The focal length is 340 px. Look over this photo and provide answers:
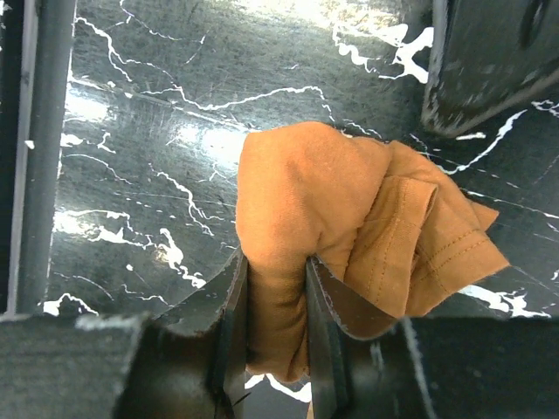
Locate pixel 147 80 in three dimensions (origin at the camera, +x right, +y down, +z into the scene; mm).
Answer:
(-68, -66, 170)

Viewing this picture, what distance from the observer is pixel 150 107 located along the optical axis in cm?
17.2

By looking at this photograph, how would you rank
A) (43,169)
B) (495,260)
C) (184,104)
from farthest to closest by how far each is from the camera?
(43,169), (184,104), (495,260)

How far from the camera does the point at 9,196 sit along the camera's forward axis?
0.208m

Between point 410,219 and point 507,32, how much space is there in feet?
0.222

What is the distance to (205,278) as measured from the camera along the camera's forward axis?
0.183m

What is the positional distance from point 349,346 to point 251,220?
7.3cm

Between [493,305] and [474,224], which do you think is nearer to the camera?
[474,224]

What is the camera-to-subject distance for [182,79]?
16.6 cm

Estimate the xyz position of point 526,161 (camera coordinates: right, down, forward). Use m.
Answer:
(0.101, -0.021, 0.141)

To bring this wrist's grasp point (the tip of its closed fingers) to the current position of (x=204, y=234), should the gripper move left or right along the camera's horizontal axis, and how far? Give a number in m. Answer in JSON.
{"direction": "left", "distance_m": 0.039}

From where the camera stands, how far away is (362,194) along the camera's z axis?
5.02 inches

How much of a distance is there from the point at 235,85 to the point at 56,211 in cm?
12.9

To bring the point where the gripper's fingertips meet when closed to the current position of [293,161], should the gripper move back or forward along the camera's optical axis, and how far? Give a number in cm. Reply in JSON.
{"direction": "back", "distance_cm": 3.0}

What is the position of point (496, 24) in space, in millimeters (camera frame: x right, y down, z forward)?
(52, -47, 83)

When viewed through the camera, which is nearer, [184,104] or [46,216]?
[184,104]

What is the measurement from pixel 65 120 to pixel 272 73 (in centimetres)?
11.7

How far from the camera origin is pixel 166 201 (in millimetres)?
180

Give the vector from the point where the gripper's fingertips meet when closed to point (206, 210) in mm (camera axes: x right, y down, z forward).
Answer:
(-37, -21, 27)

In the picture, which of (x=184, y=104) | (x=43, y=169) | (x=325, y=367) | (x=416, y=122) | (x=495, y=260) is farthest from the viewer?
(x=43, y=169)

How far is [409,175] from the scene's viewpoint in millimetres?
135

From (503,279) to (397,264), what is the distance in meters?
0.057

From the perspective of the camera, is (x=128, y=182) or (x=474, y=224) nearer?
(x=474, y=224)

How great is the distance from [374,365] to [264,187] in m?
0.081

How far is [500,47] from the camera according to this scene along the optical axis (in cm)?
8.4

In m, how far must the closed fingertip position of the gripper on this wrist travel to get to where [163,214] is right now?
0.072

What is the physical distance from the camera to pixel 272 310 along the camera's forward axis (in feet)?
0.414
